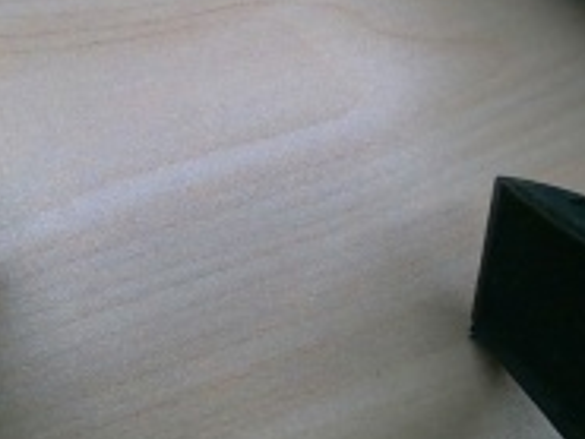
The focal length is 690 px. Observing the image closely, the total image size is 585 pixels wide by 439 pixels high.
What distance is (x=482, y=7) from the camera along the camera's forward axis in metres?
0.143

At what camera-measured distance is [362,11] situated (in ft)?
0.452

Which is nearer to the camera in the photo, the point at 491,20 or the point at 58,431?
the point at 58,431

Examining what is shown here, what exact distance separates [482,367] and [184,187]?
0.175 feet

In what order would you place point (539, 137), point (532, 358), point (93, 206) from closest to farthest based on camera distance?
point (532, 358), point (93, 206), point (539, 137)

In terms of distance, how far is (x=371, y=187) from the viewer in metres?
0.121

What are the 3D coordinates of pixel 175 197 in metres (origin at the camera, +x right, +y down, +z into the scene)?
(-0.020, -0.004, 0.114)

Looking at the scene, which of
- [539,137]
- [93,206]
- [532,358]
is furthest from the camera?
[539,137]

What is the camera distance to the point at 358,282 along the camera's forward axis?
0.371 ft

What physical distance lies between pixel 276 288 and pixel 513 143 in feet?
0.169

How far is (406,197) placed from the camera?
0.121 metres

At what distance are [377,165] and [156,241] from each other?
41mm

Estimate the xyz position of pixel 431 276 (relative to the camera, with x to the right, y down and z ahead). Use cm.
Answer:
(2.1, 0.9, 11.6)

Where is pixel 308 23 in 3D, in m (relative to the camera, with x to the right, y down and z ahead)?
(0.003, -0.038, 0.134)

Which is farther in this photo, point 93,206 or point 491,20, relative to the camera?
point 491,20

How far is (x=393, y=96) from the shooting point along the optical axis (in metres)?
0.130

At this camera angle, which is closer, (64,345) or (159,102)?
(64,345)

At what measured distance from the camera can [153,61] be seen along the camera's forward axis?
0.409 ft

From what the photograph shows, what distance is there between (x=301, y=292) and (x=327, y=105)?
0.118ft

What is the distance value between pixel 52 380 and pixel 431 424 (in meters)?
0.055

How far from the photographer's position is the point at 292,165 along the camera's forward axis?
0.120 m

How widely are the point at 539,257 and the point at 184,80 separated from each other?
6.7 cm

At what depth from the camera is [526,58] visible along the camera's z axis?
0.455ft
